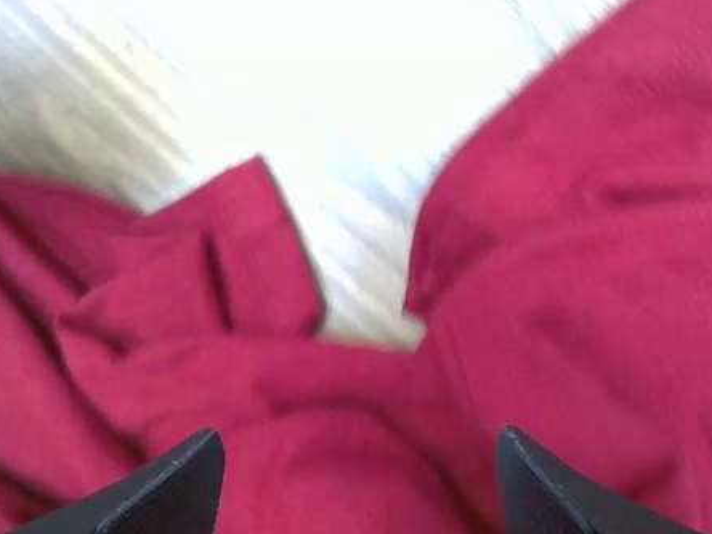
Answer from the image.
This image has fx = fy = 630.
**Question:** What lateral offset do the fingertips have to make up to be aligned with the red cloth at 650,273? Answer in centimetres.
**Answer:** 10.0 right

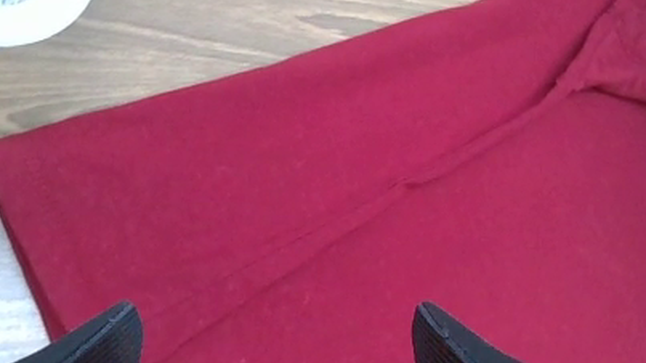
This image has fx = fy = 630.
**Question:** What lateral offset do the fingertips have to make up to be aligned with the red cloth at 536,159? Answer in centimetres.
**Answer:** 17.6 right

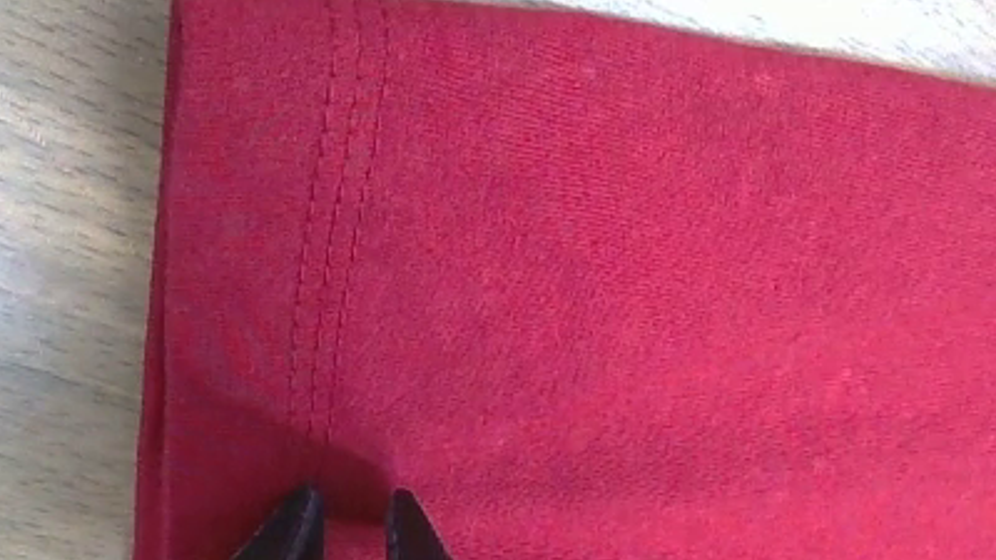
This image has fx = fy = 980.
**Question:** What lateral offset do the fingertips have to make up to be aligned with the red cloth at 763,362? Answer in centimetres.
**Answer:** 6.6 right

